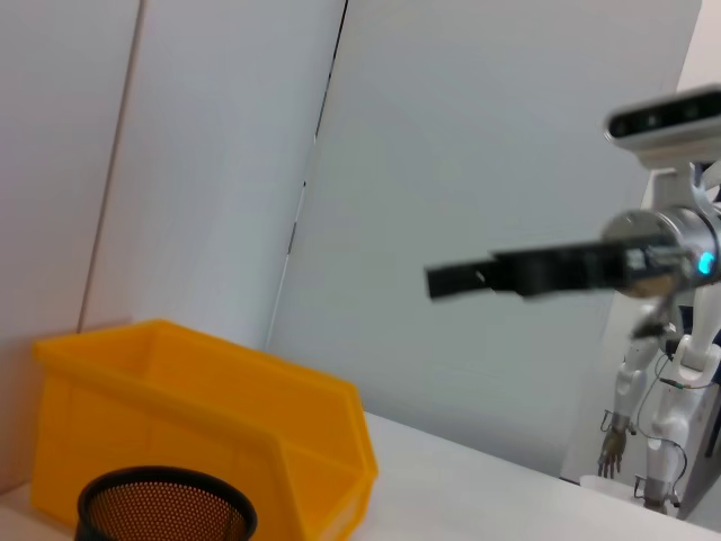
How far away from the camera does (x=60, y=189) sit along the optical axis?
1.507 feet

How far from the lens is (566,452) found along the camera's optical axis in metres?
0.82

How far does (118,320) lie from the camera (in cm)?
56.5

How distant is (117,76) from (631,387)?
2.12 meters

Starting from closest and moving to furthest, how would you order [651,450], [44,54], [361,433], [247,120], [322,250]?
1. [44,54]
2. [361,433]
3. [247,120]
4. [322,250]
5. [651,450]

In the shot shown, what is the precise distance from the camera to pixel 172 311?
0.65 meters

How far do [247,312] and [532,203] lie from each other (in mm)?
362

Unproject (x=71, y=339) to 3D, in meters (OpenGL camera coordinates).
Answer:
(-0.194, -0.046, -0.478)

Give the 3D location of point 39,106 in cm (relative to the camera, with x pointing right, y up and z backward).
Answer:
(-19.1, 10.2, -42.3)

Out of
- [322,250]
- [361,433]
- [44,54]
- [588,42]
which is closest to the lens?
[44,54]

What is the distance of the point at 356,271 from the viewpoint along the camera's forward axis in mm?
872

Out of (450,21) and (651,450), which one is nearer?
(450,21)

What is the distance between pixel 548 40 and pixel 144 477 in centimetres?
66.0

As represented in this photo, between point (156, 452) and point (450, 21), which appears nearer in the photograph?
point (156, 452)

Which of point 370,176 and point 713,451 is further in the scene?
point 713,451

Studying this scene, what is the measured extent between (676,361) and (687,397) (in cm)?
9.2

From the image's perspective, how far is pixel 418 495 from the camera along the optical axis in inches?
25.35

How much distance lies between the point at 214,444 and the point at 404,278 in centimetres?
47.6

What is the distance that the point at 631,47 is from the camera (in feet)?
2.52

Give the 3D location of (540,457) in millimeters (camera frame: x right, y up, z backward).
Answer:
(223, -219, -824)

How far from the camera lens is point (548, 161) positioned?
80.0cm

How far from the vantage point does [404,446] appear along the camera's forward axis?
757 mm

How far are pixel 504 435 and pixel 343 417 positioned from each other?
1.236ft
